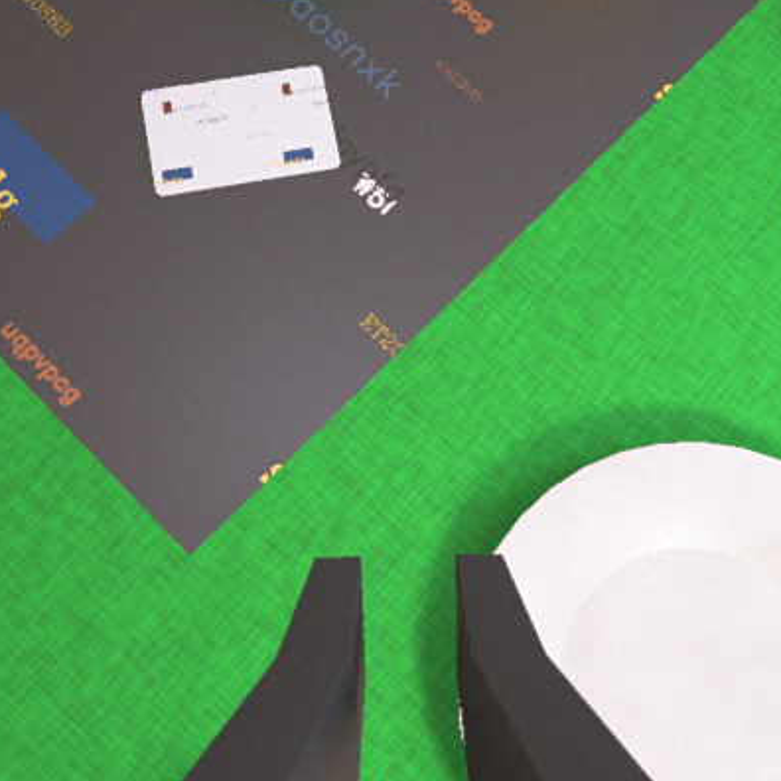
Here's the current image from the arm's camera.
what is distance of the card near [239, 131] to the camera
Tell me briefly. -> The depth at the card near [239, 131] is 383 mm.
you're the gripper. is the plate near [748, 655] less than 100 mm from your fingertips? -> no
Which way should the end effector shift to line up with the card near [239, 131], left or right? Use a full sentence. -> To reach the card near [239, 131], the hand has to go left.
